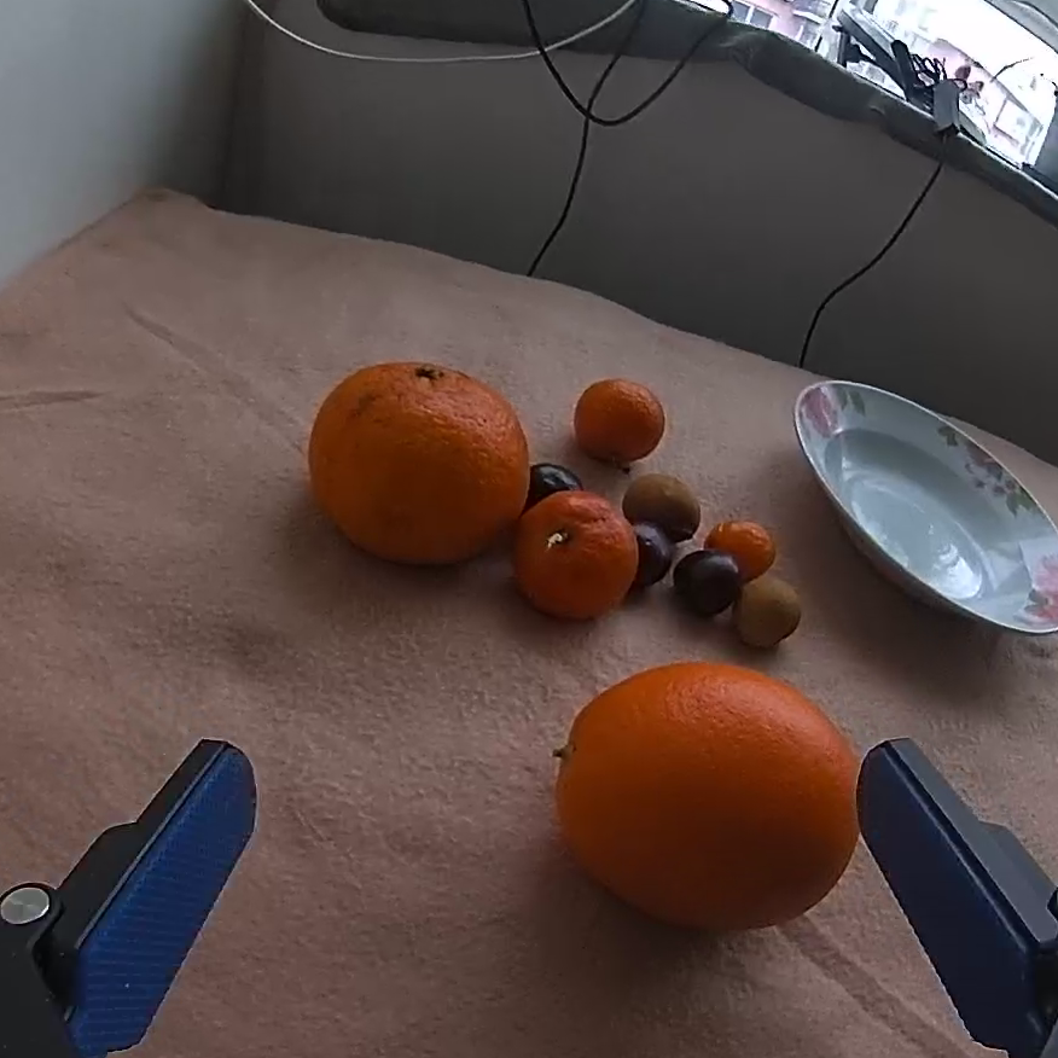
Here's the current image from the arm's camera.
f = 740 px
The big bumpy orange at (420, 458): how wide? About 7.0cm.
Between the big bumpy orange at (420, 458) and the floral plate at (923, 496), which is at greater depth? The floral plate is further.
